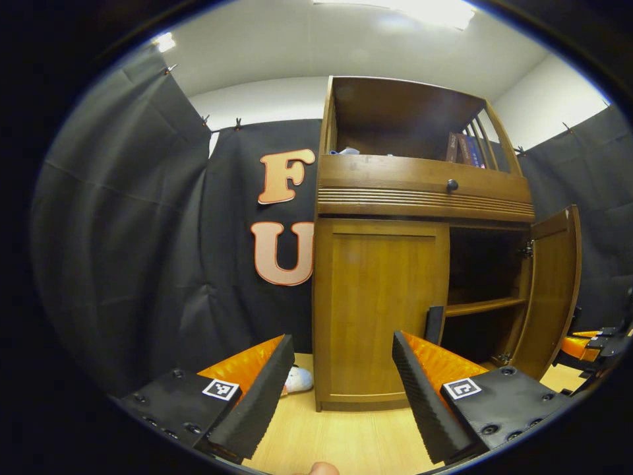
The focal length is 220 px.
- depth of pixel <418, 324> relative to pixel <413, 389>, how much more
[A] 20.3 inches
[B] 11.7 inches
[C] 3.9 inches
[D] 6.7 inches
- [B]
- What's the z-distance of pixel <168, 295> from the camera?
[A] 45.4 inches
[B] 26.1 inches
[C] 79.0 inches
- [B]
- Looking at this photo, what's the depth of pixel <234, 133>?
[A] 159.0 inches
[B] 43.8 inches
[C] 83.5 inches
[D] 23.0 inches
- [B]
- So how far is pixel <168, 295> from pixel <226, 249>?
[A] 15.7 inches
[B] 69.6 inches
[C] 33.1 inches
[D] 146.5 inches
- [A]
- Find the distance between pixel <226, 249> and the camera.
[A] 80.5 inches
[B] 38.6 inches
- [B]
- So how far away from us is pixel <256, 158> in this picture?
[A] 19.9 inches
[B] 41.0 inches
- [B]
